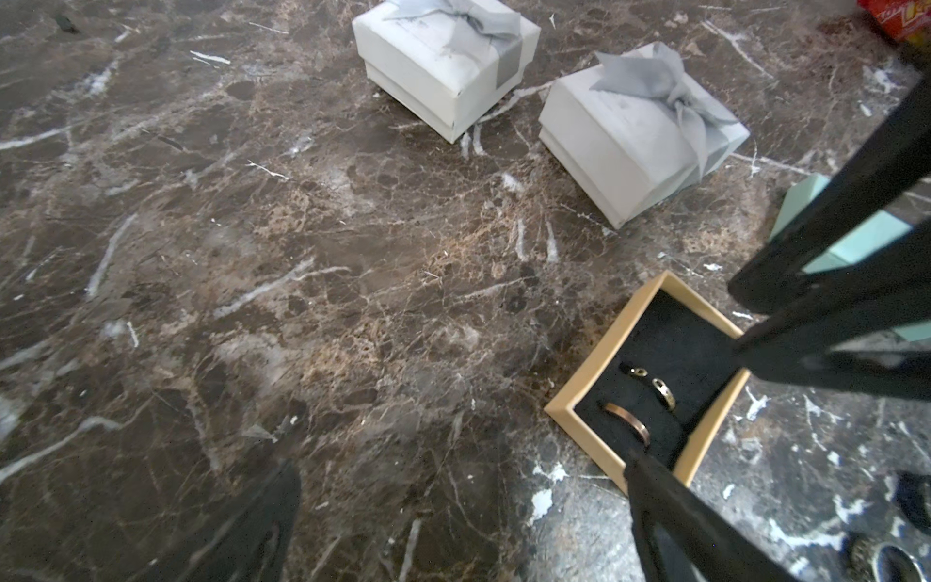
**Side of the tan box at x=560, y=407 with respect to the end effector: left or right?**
right

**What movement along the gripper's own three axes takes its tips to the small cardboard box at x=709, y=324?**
0.106 m to the right / 0.012 m up / 0.056 m forward

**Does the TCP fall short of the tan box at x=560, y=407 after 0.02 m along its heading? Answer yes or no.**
yes

